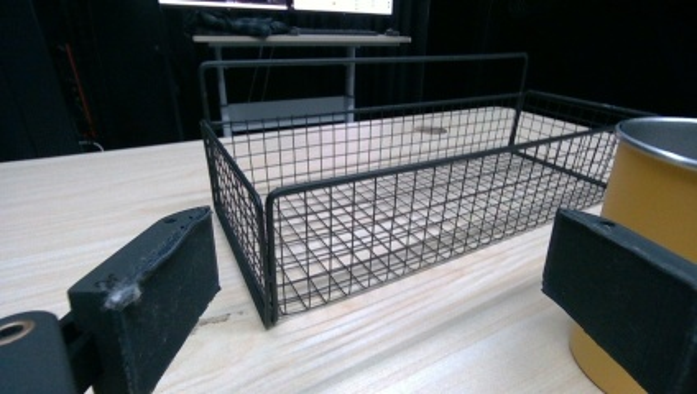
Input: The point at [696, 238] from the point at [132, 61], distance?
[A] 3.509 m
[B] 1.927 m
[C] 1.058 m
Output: [B] 1.927 m
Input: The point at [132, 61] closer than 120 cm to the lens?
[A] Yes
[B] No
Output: [B] No
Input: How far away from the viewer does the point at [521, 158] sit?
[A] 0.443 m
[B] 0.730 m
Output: [A] 0.443 m
